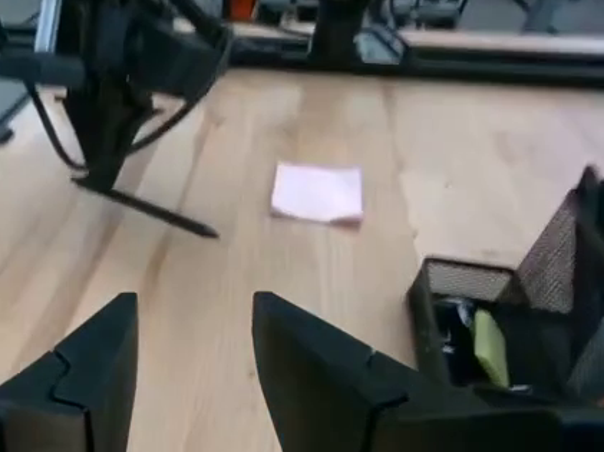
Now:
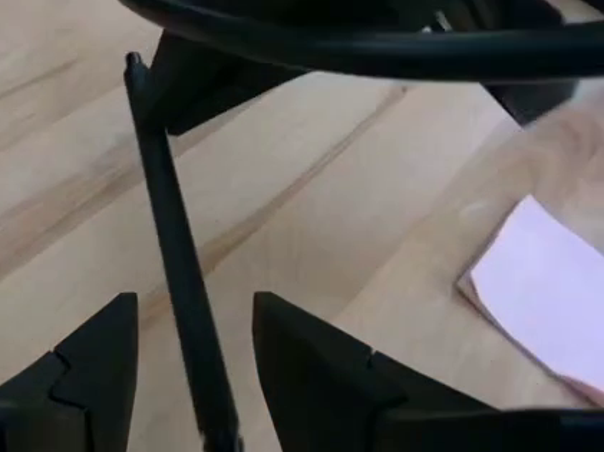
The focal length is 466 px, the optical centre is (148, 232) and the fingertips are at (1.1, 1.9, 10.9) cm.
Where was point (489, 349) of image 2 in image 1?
[297, 228]
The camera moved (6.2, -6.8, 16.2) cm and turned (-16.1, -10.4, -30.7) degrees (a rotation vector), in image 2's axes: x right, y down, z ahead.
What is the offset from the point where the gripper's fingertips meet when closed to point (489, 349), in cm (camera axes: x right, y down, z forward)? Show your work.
Match in image 1: (297, 228)
Lens distortion: small
Corrected for the turn = (297, 228) rotated by (16.1, 10.4, 30.7) degrees = (412, 204)
Shift in y = 204 - 349 = -145 px
Pixels from centre = 204 - 232 = -28 px
Depth = (focal length * move down - pixels from centre * move ahead) / shift = (466 * (-6.8) - (-28) * 16.2) / (-145) = (-3168.8 - (-453.6)) / (-145) = -2715.2 / (-145) = 18.7 cm
Right of the camera ~ 13.9 cm
Down from the camera ~ 4.8 cm
Offset = (right, down, depth) - fingertips = (13.9, 4.8, 18.7) - (1.1, 1.9, 10.9) = (12.8, 2.9, 7.8) cm
Between the fingers? no
